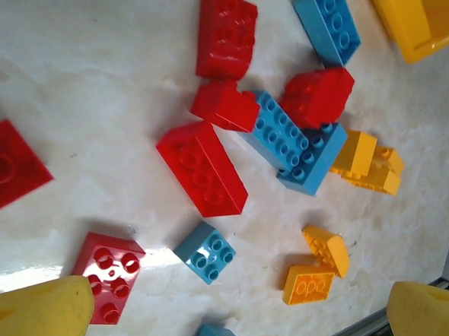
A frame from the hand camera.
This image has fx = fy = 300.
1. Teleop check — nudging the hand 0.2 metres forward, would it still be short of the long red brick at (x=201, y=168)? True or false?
false
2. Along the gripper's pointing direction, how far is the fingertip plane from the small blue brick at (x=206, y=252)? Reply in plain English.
0.099 metres or so.
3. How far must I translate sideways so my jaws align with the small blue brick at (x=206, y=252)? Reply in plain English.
0.024 metres left, roughly.
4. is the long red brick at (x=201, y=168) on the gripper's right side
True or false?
false
